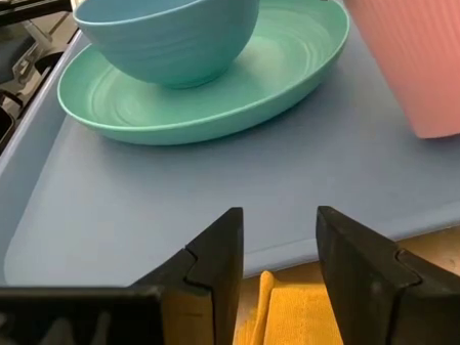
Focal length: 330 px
Left or right of the gripper: the pink cup? Answer in a sentence.

The answer is right.

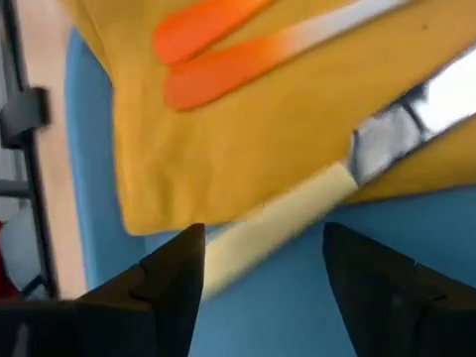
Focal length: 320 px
Left or right of the gripper: the knife near (x=450, y=89)? Answer in a sentence.

The answer is right.

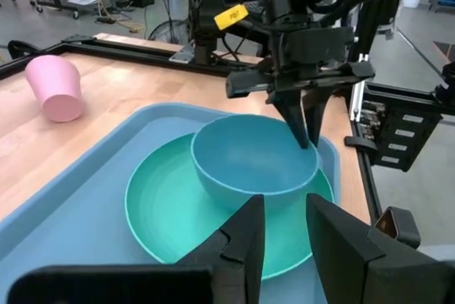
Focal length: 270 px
Left or right of the gripper: the blue bowl near (x=251, y=165)? Answer in a sentence.

The answer is left.

